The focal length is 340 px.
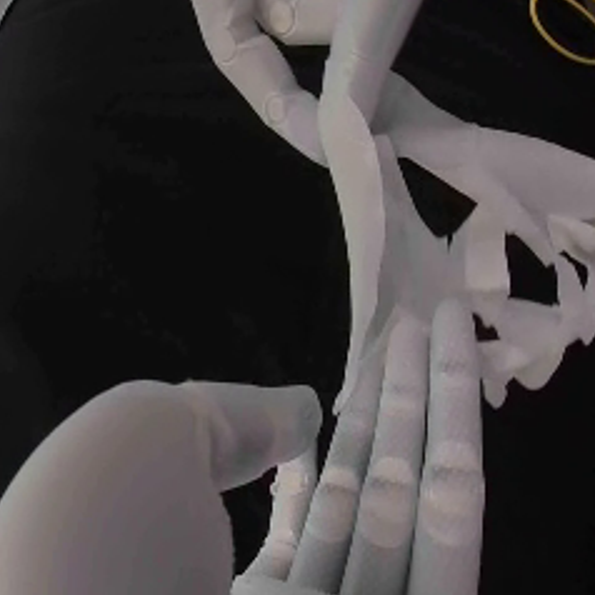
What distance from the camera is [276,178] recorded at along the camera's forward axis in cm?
61.9

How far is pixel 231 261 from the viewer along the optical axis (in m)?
0.581

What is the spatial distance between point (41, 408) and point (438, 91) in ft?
3.045

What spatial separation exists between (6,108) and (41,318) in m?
0.627

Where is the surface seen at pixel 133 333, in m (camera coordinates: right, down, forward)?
(-0.288, 0.043, 0.552)

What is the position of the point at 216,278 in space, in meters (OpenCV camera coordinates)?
(-0.137, -0.028, 0.574)

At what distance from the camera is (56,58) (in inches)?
30.05

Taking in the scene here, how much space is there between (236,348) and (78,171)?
1.634 feet

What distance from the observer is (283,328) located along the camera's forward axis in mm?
549

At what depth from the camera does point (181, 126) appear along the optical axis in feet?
2.170

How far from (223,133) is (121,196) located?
0.742ft

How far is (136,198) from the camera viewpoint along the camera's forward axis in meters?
0.622

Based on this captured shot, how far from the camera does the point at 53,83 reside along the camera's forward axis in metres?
0.736

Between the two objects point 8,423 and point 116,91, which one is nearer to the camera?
point 8,423

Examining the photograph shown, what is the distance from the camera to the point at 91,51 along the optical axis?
0.751 meters

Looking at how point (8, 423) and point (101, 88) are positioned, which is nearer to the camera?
point (8, 423)

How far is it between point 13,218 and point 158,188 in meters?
0.401

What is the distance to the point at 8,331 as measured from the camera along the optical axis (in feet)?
1.849

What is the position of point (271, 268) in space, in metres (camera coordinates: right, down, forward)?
(-0.043, -0.039, 0.576)

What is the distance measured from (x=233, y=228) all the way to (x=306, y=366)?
23.0 cm
